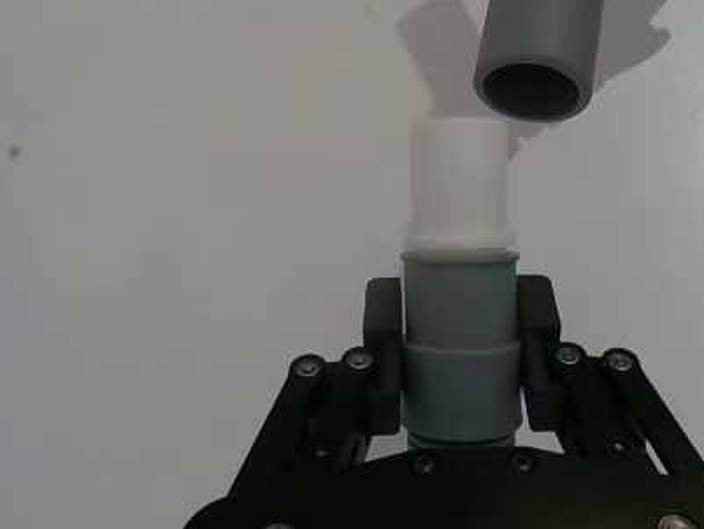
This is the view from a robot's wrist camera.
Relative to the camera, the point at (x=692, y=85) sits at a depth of 28 cm.
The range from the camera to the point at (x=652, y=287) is 26 cm.
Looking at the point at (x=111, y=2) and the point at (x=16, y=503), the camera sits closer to the point at (x=16, y=503).
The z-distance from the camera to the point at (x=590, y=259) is 27 cm.
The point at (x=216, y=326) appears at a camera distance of 29 cm.
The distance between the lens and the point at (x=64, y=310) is 30 cm.
